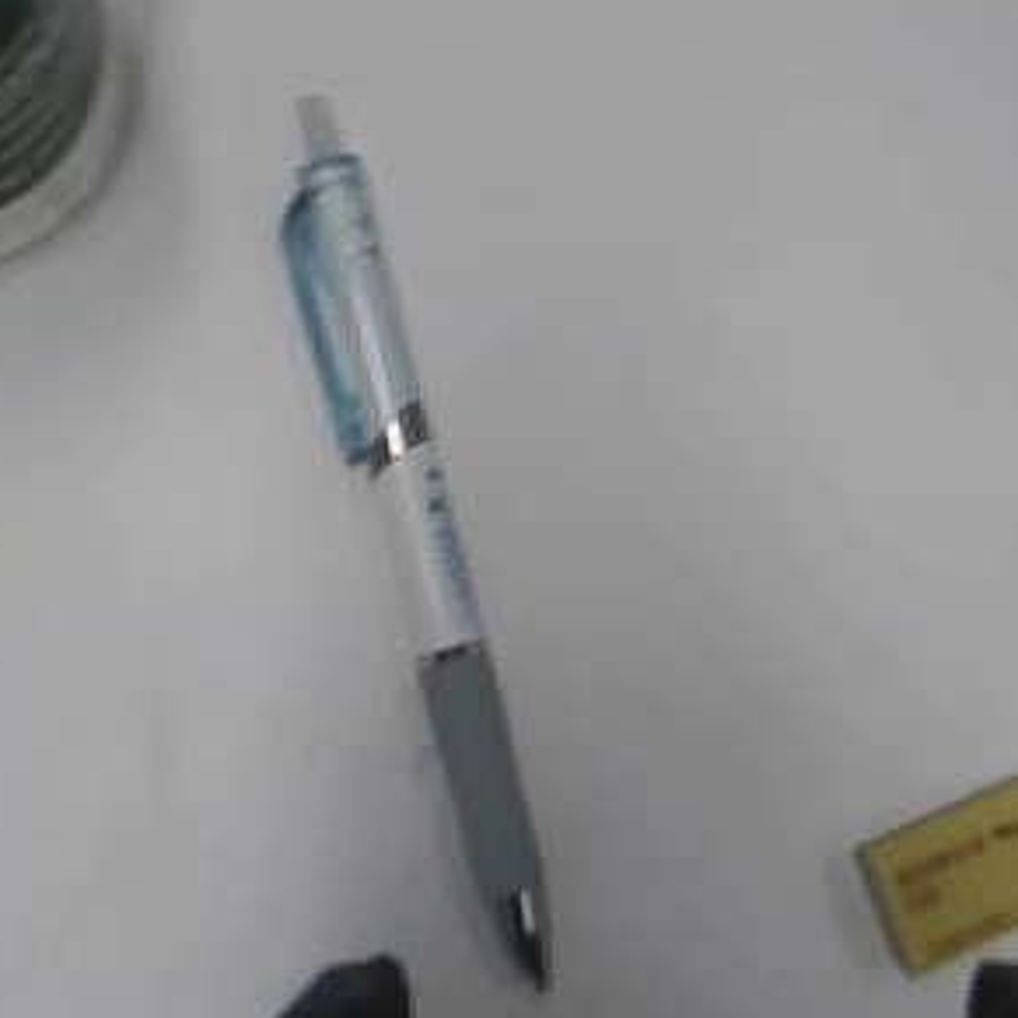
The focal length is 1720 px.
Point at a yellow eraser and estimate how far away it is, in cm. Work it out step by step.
Location: (984, 865)
Edge pixels: (944, 811), (1000, 936)
Size in the image = √((1000 − 944)² + (936 − 811)²) = 137 px
Physical size ≈ 2.2 cm
Depth = focal length × physical size / size in the image = 1720 × 2.2 / 137 = 27.6 cm
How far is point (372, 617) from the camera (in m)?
0.275
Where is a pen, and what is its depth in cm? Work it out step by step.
Location: (334, 250)
Edge pixels: (297, 112), (529, 977)
Size in the image = √((529 − 297)² + (977 − 112)²) = 896 px
Physical size ≈ 14.4 cm
Depth = focal length × physical size / size in the image = 1720 × 14.4 / 896 = 27.6 cm
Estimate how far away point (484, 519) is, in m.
0.280
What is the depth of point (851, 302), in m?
0.292
